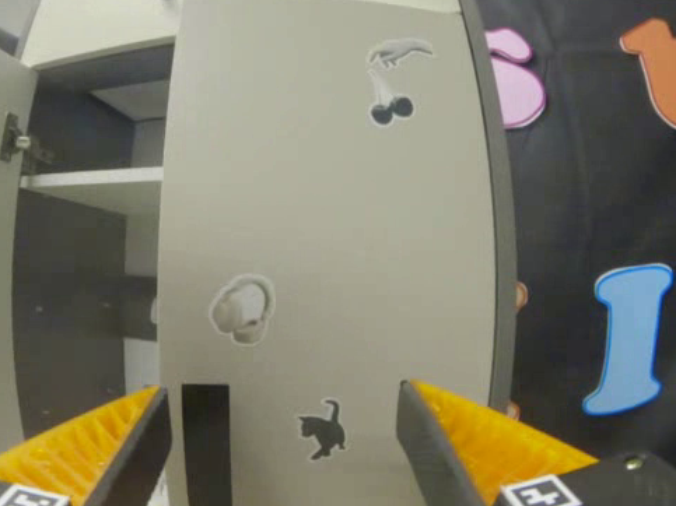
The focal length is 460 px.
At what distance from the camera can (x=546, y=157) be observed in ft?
2.337

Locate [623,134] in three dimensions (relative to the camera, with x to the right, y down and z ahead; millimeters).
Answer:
(526, -219, 669)

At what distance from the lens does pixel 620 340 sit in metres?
0.675

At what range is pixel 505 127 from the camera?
73.3cm

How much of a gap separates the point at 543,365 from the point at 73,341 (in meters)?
0.742

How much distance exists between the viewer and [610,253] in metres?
0.681

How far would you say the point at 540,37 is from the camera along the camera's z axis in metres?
0.714

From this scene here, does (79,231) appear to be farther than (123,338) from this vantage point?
No

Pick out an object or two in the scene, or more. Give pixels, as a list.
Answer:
- dark vertical handle [206,457]

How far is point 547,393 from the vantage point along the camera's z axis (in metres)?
0.711

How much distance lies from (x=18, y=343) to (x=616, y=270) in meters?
0.885

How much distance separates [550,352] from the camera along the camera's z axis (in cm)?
71.0

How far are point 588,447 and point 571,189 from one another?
21.64 inches

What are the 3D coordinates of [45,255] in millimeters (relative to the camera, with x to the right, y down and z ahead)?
(-349, 12, 457)

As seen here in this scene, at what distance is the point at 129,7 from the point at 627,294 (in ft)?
2.887

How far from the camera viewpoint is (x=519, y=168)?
72.6 cm

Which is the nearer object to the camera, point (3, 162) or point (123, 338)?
point (3, 162)

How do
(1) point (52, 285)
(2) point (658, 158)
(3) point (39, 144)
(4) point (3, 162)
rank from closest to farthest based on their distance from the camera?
(4) point (3, 162)
(3) point (39, 144)
(1) point (52, 285)
(2) point (658, 158)
